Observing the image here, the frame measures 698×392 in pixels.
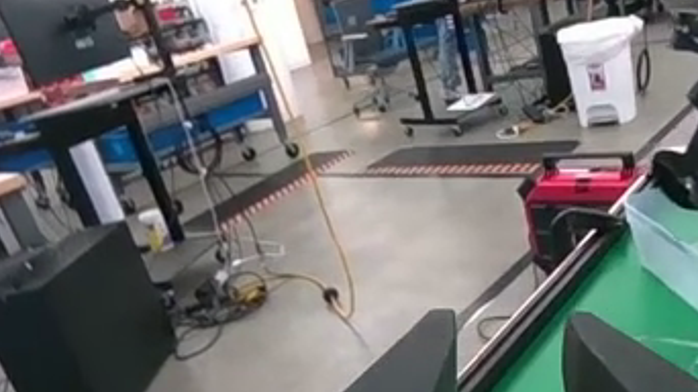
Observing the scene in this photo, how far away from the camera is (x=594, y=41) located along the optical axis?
4.038 m

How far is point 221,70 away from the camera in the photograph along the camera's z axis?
5581 millimetres

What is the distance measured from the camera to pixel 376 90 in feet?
21.174

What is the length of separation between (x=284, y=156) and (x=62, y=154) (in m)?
2.281

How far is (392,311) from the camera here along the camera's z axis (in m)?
2.774

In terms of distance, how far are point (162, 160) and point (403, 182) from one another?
1.483 metres

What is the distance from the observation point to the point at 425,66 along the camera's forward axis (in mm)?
6092

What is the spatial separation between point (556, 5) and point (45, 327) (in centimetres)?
465.0

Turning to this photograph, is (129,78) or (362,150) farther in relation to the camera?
(362,150)

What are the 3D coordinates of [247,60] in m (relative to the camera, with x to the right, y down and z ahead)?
(-0.813, -1.133, 5.795)

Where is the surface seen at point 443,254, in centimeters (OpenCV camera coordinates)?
(46.6, 28.1, 315.7)

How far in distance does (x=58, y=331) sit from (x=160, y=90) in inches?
65.48

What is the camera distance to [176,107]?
3.709 m

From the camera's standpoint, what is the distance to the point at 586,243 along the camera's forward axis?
688 mm

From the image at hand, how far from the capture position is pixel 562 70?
4.786 m

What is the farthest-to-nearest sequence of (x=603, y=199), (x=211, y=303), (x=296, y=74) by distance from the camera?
(x=296, y=74), (x=211, y=303), (x=603, y=199)

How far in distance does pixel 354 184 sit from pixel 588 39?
72.08 inches

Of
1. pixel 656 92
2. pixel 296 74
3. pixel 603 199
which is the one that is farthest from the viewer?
pixel 296 74

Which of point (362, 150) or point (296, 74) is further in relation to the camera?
point (296, 74)

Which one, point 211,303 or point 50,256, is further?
point 211,303

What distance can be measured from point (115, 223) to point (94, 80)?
4.194 feet

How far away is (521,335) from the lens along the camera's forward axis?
21.83 inches

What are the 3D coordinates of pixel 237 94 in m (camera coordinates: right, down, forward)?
(-0.799, -0.748, 5.157)
